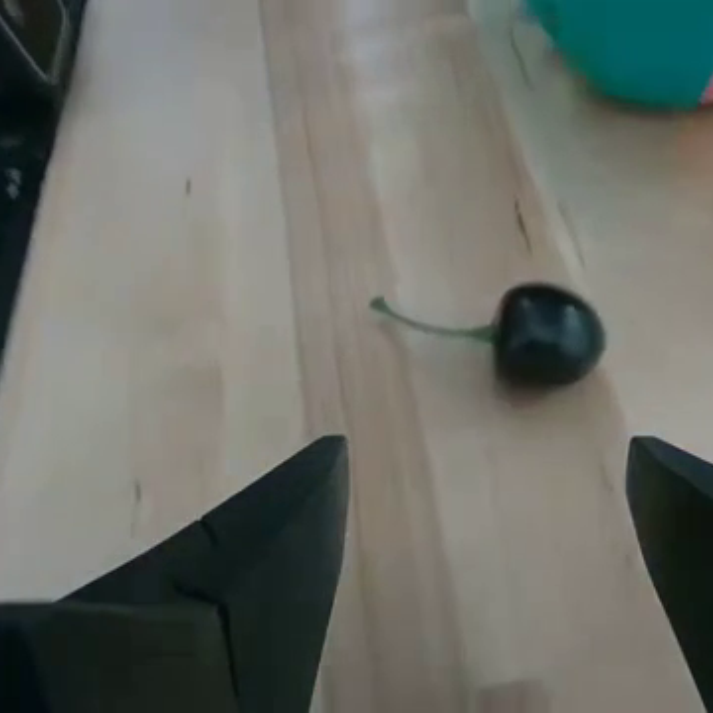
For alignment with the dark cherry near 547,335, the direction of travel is right.
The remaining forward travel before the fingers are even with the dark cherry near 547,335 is 3 centimeters.
